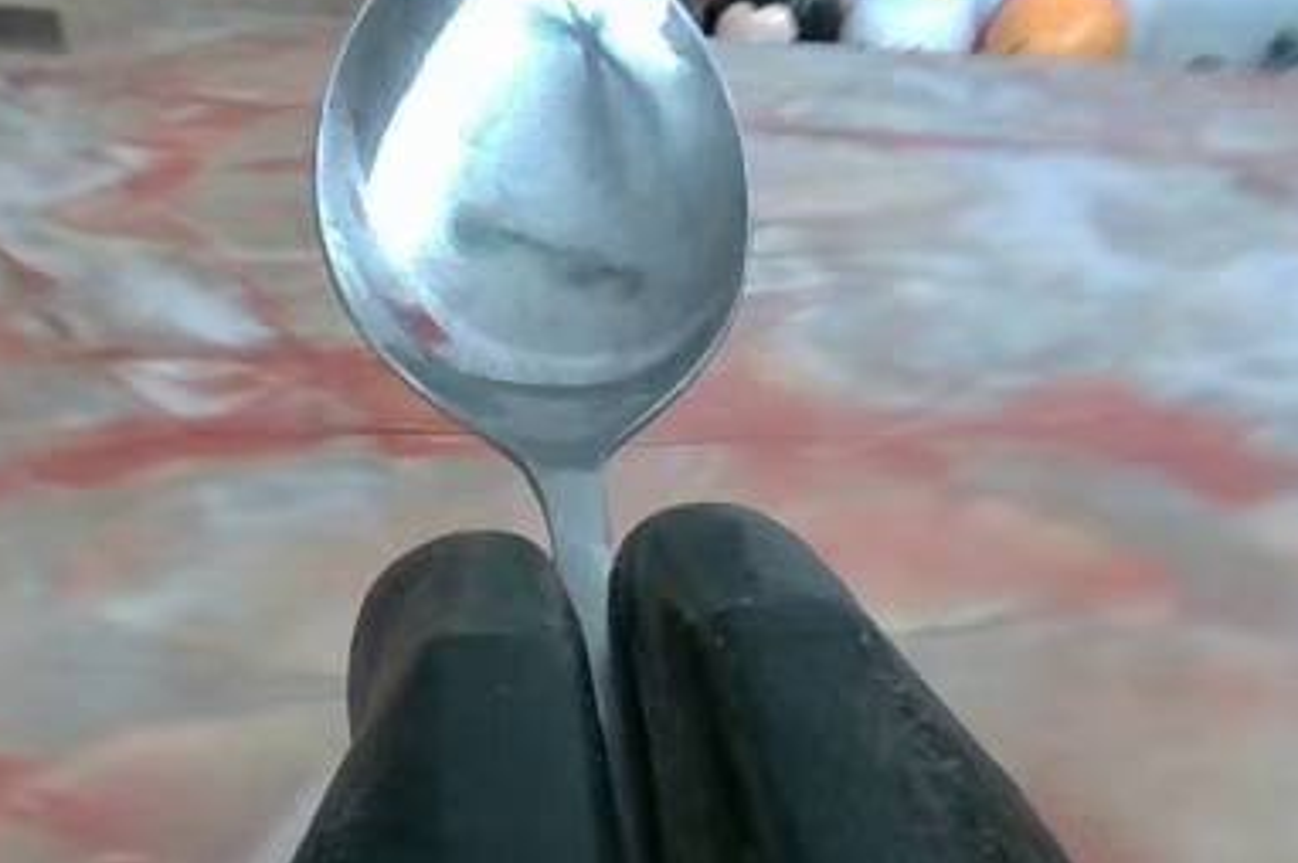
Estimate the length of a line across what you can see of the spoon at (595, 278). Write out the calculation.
Actual size ≈ 3.4 cm
Edges: (419, 392), (745, 183)
Apparent size = sqrt((745 - 419)^2 + (392 - 183)^2) = 387 px
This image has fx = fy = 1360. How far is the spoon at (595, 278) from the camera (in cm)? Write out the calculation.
Depth = focal length * actual size / apparent size = 1360 * 3.4 / 387 = 11.9 cm
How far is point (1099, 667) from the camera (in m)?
0.227
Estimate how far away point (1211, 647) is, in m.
0.231
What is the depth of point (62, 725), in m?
0.222
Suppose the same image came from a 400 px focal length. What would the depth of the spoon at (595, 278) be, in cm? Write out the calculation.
Depth = focal length * actual size / apparent size = 400 * 3.4 / 387 = 3.5 cm
